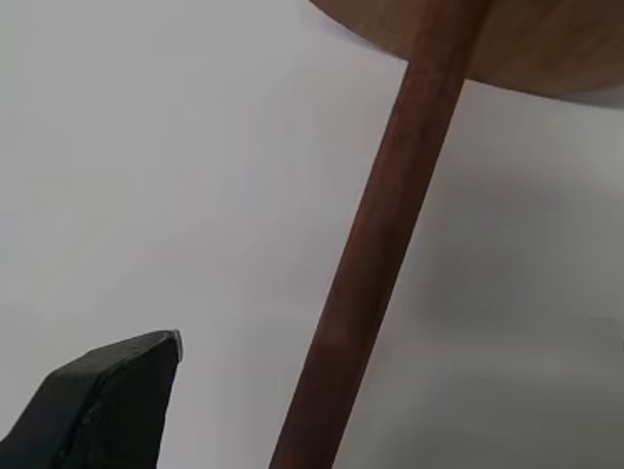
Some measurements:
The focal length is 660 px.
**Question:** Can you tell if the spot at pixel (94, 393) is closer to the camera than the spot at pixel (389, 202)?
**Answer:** yes

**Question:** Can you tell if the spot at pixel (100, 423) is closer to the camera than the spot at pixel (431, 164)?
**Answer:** yes

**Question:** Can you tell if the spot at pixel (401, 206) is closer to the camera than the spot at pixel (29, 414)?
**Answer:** no

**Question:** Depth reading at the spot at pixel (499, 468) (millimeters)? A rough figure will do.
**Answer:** about 124 millimetres

